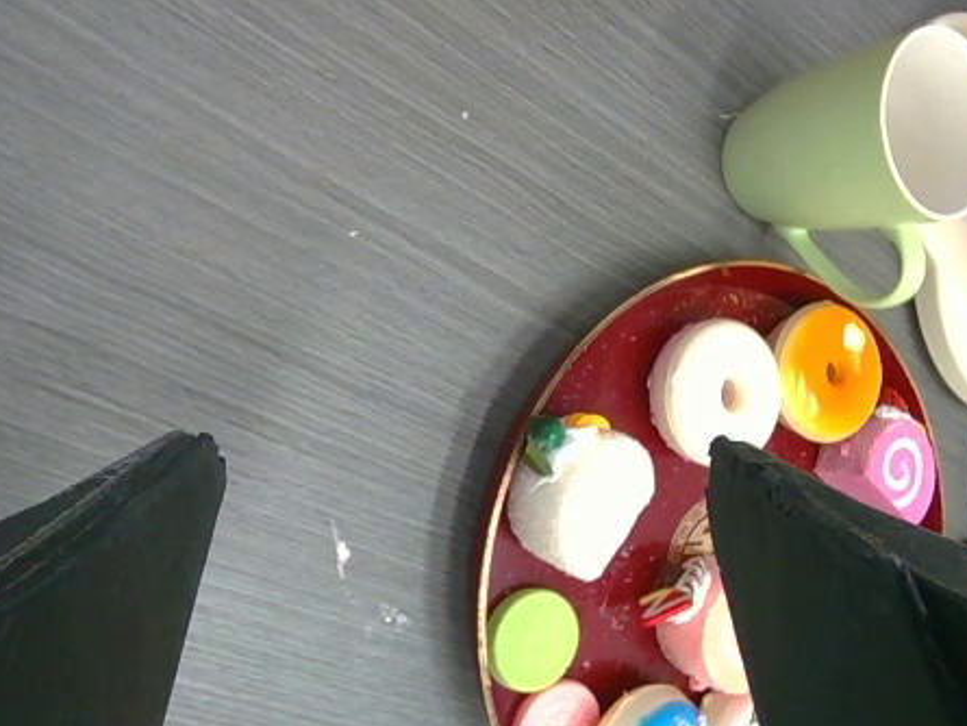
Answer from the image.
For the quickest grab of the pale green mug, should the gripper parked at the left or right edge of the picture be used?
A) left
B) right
B
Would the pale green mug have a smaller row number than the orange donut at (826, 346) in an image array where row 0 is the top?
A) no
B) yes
B
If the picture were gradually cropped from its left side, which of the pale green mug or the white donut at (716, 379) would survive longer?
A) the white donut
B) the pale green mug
B
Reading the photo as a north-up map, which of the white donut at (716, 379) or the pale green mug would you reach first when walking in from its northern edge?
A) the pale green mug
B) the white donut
A
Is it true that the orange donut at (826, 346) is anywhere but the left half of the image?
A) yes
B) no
A
